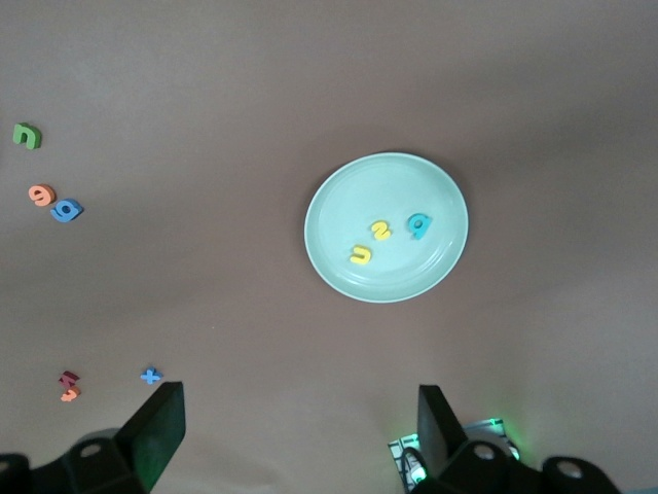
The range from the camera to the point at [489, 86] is 430 mm.
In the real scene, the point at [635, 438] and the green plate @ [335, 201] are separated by 669 mm, point to point.
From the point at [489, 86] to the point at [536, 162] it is 107 mm.
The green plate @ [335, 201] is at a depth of 485 mm.
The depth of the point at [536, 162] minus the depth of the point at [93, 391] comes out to -171 mm.
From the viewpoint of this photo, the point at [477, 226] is 503 mm away.
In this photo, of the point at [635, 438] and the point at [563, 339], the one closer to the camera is the point at [563, 339].
